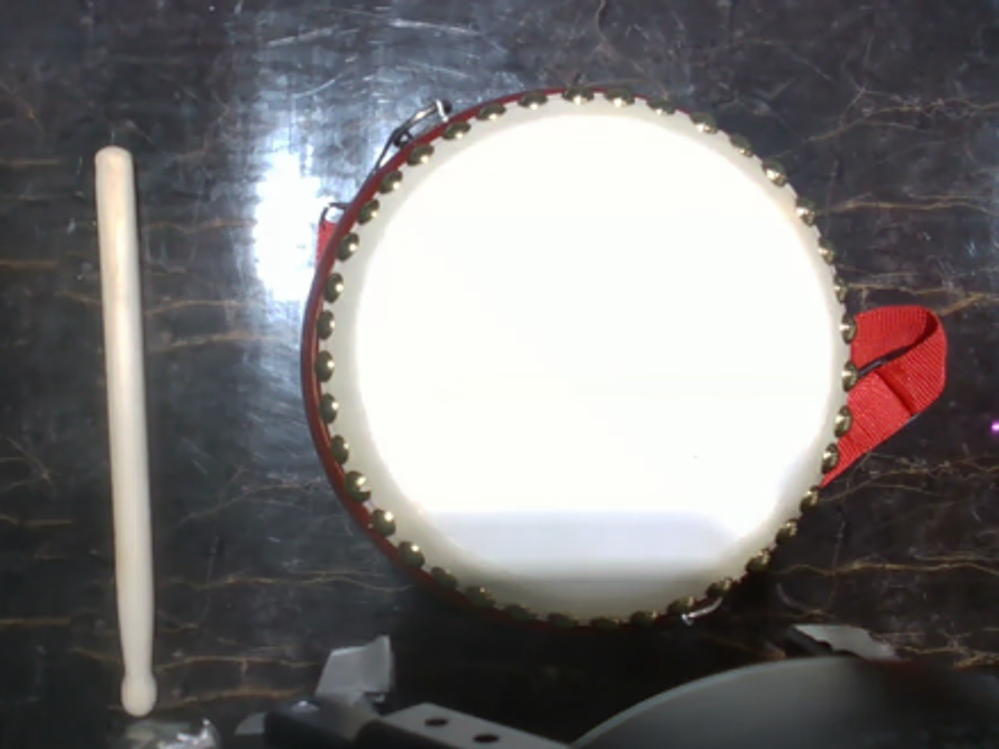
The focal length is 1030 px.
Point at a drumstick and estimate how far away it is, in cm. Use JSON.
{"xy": [112, 160], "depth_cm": 41.7}
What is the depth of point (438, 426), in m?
0.312
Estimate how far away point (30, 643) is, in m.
0.427
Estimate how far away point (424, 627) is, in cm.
42.6
